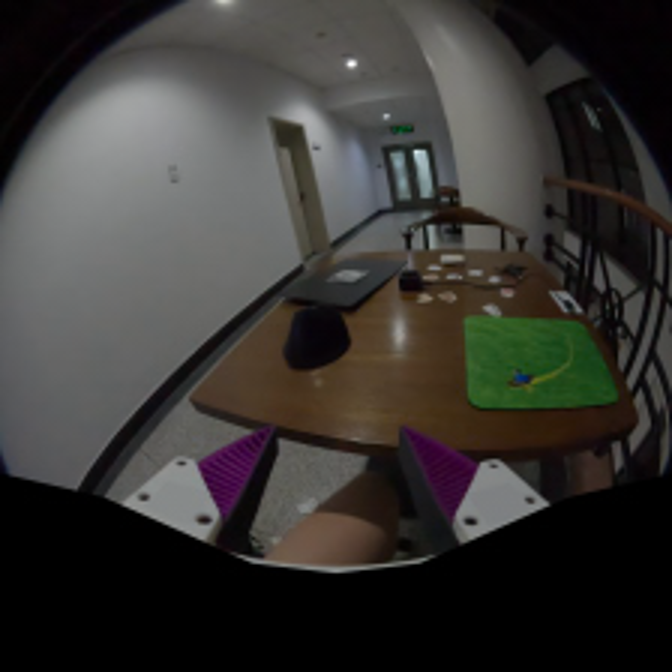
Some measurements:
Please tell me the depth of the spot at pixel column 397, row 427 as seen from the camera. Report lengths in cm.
26.7 centimeters
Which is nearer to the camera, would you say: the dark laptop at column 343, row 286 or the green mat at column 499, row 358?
the green mat
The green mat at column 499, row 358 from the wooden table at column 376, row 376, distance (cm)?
17.8 centimeters
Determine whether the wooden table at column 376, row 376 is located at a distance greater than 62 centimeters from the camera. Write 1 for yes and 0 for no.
0
